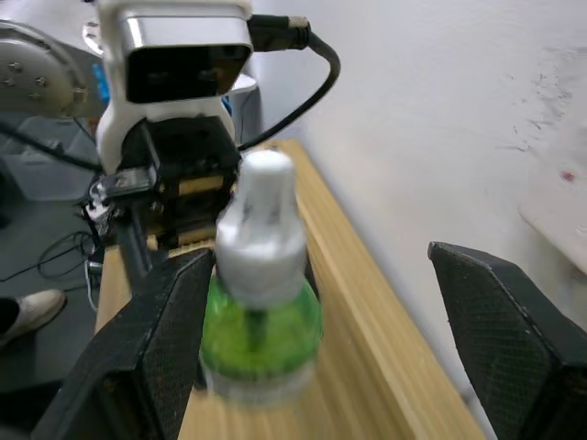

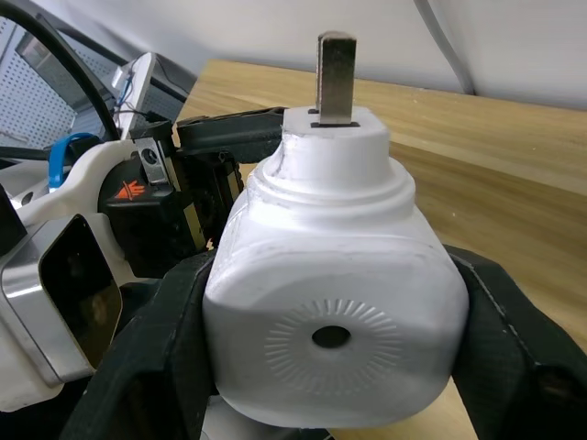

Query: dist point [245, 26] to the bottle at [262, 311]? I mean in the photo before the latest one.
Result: 9.7 centimetres
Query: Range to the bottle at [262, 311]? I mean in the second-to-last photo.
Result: 10.9 centimetres
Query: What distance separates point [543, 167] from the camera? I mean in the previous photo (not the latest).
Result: 18.7 centimetres
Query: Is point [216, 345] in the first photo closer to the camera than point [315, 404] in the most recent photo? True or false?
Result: False
